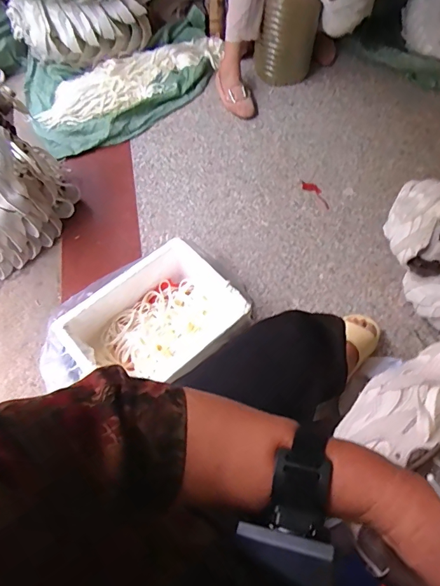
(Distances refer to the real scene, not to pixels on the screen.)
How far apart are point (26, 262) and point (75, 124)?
0.520 metres

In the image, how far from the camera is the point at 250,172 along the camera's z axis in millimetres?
1232

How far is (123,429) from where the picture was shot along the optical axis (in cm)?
26.4

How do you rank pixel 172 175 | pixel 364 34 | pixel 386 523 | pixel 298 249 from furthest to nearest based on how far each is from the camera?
1. pixel 364 34
2. pixel 172 175
3. pixel 298 249
4. pixel 386 523

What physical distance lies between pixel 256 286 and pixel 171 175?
0.462 metres

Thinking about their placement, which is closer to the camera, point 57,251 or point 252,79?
point 57,251

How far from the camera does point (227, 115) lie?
1.338 meters

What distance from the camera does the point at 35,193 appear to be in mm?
1027

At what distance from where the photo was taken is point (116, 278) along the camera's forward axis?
34.75 inches

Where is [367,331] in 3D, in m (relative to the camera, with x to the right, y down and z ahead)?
(0.340, 0.088, 0.922)

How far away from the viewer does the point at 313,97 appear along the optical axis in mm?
1378

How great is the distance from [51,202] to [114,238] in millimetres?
191

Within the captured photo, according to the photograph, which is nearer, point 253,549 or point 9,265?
point 253,549

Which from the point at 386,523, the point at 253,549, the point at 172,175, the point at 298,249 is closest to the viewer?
the point at 386,523

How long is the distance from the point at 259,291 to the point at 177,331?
25.5 centimetres

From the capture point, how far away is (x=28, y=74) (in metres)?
1.489

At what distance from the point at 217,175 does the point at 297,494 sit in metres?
1.084

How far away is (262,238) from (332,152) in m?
0.400

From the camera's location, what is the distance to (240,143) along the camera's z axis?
1290 mm

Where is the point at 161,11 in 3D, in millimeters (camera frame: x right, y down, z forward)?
(-202, -979, 1395)

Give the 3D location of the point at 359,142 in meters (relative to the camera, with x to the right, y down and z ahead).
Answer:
(0.447, -0.482, 1.285)

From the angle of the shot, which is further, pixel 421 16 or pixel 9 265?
pixel 421 16

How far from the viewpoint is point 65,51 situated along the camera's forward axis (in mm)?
1308
